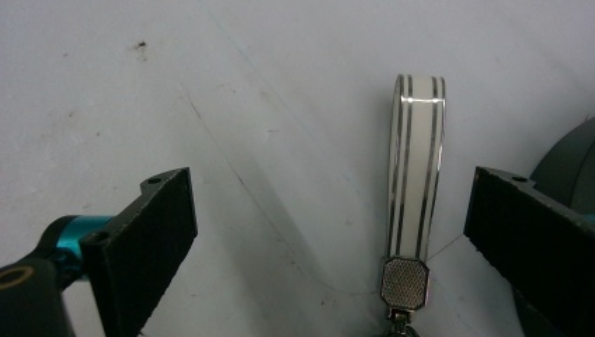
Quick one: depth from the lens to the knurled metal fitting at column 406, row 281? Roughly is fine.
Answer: 11 centimetres
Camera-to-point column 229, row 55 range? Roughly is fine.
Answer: 15 centimetres
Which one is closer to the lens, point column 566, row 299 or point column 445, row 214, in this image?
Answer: point column 566, row 299
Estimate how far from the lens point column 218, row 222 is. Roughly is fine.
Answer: 13 centimetres
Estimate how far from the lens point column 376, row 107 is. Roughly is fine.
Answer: 13 centimetres
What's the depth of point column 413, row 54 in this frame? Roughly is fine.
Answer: 14 centimetres
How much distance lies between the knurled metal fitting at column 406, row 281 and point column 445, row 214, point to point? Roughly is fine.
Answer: 3 centimetres
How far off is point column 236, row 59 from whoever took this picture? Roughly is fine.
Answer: 15 centimetres
